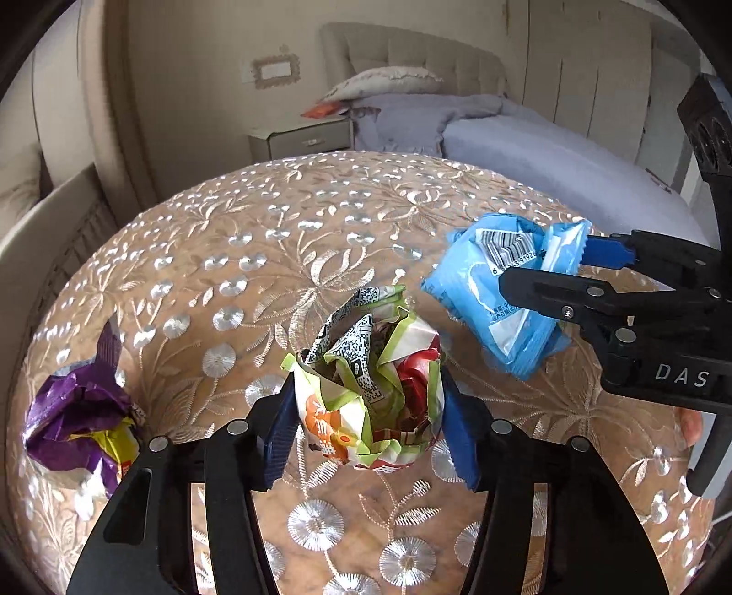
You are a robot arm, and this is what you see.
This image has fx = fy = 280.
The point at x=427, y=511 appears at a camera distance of 99 mm.
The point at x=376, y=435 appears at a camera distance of 83 mm.
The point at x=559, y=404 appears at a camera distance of 129 mm.
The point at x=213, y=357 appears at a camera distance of 155 mm.
